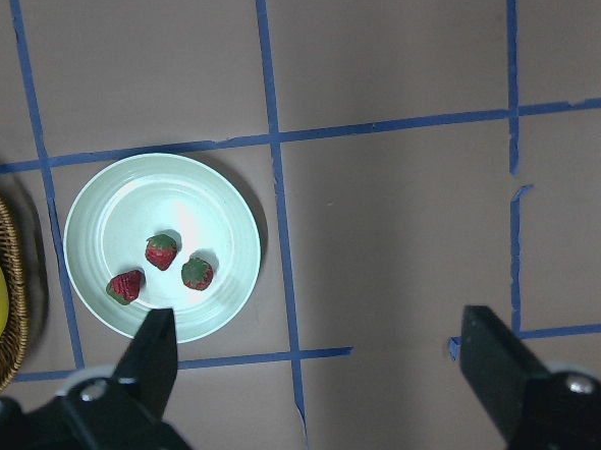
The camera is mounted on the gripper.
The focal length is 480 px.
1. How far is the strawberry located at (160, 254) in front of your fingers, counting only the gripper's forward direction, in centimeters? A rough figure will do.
Close to 30 cm.
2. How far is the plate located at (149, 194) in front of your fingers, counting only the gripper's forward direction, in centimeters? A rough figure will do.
Close to 33 cm.
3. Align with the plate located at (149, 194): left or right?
Going by the photo, left.
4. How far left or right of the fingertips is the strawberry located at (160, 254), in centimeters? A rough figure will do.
My estimate is 14 cm left.
